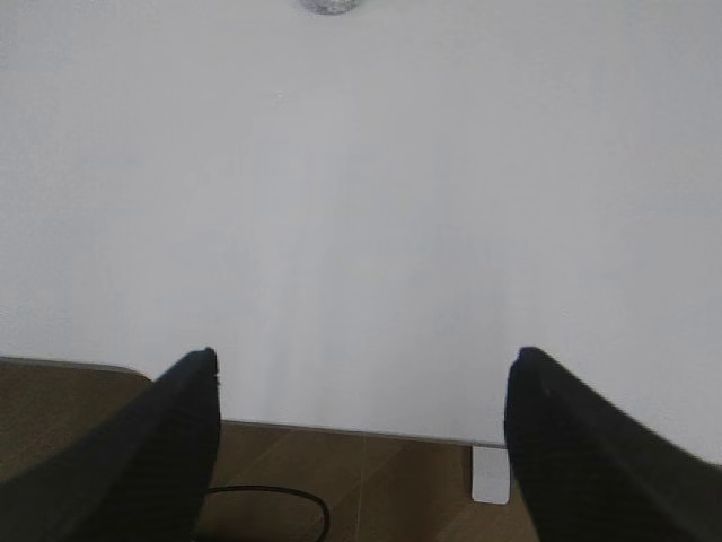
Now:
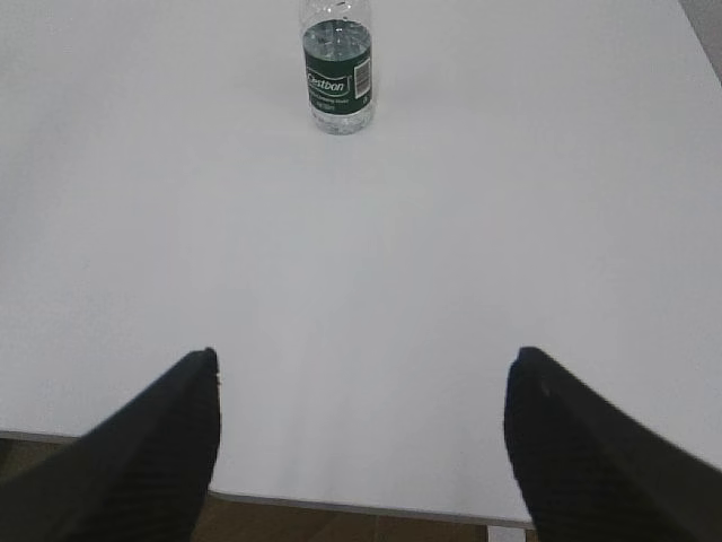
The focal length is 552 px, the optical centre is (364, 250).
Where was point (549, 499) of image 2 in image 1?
on the gripper
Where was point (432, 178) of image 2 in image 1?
[432, 73]
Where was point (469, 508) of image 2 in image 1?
[459, 433]
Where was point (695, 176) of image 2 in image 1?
out of view
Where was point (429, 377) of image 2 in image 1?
[422, 301]
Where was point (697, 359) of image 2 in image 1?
[702, 283]
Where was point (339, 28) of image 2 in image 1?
out of view
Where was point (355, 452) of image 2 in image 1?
[346, 377]
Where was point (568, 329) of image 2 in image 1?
[570, 249]
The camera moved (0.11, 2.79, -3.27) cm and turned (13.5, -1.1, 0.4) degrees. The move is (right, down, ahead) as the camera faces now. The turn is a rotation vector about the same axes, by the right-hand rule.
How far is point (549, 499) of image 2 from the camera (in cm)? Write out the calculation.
In image 1: it moves with the camera, so can't triangulate
Depth ≈ 9.4 cm
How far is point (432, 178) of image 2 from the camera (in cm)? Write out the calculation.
In image 1: (432, 73)
Lens distortion: small
Corrected for the turn = (432, 73) rotated by (-13.5, 1.1, -0.4) degrees = (439, 208)
Shift in y = 208 − 178 = 30 px
Pixels from centre = 208 − 250 = -42 px
Depth = (focal length × move down − pixels from centre × move ahead) ÷ shift = (552 × 2.79 − (-42) × (-3.27)) ÷ 30 = (1540.08 − 137.34) ÷ 30 = 1402.74 ÷ 30 = 46.8 cm
